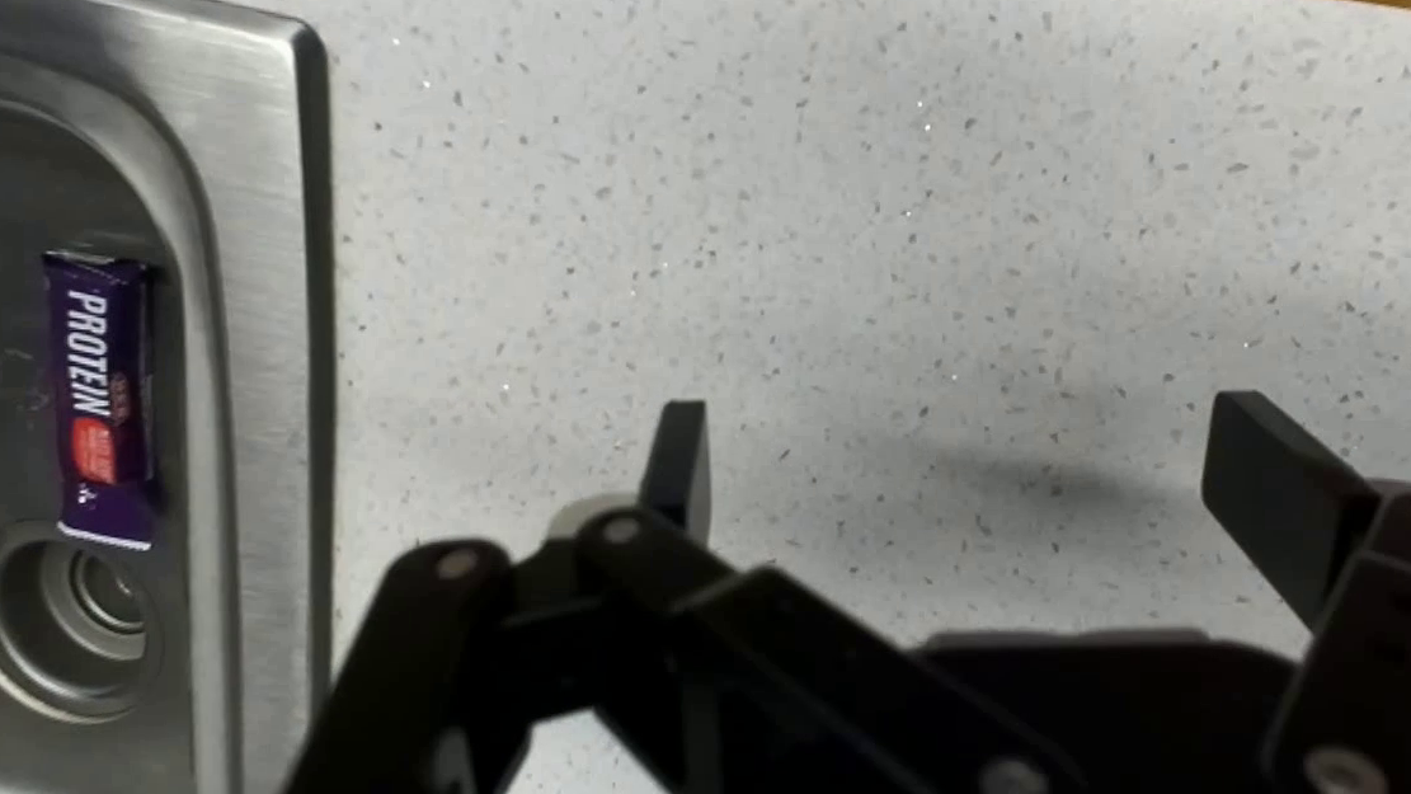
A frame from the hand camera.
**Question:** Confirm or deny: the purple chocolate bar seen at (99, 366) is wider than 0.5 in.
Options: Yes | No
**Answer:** Yes

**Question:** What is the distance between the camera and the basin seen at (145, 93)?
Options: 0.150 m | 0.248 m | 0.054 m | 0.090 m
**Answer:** 0.248 m

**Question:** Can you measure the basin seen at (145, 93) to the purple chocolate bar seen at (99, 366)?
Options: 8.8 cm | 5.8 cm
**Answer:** 8.8 cm

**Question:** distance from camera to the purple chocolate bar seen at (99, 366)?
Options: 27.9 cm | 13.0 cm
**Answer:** 27.9 cm

